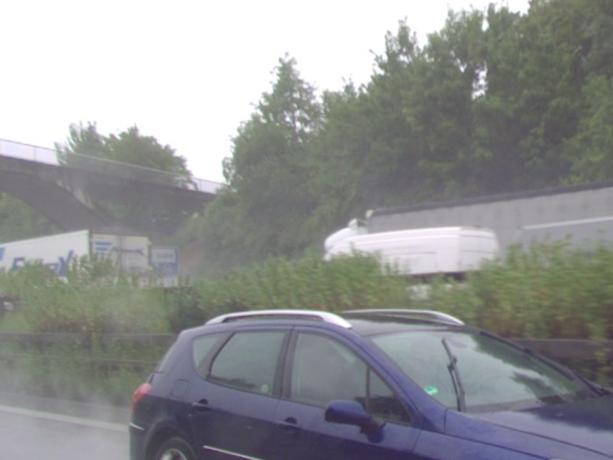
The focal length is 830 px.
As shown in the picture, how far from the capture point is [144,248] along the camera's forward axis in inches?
1373

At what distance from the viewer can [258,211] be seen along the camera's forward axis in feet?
185

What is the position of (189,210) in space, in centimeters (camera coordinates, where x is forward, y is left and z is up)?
(7007, 901, 146)

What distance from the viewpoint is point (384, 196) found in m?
48.0

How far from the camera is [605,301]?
758 cm

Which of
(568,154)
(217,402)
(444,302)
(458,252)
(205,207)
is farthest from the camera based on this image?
(205,207)

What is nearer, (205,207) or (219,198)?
(219,198)

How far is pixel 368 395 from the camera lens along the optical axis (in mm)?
6262

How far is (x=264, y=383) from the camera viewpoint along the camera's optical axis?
23.6 ft

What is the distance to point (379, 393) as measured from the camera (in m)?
6.29

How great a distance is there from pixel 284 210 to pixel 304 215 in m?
3.06

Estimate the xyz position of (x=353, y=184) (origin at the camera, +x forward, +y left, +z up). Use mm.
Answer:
(45960, -2631, 2433)

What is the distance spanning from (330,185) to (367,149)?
361cm

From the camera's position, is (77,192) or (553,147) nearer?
(553,147)

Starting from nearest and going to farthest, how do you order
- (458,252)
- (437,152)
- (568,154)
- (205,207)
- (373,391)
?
(373,391)
(458,252)
(568,154)
(437,152)
(205,207)

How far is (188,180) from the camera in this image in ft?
272

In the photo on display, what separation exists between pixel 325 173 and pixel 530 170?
13.8 metres

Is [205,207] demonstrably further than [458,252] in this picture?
Yes

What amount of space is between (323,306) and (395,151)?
34.3m

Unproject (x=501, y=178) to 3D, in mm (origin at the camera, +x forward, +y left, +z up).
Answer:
(45157, -10735, 2835)

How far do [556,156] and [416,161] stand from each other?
25.9 ft

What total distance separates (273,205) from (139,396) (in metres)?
49.3

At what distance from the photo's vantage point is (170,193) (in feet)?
218
